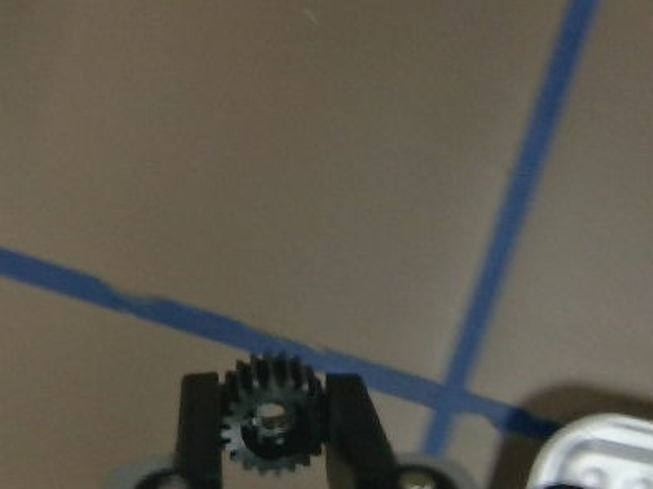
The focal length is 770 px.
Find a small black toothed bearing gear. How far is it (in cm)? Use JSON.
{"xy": [272, 395], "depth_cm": 15.0}
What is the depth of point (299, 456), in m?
0.151
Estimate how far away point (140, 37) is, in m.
0.259
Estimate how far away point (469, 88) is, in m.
0.266
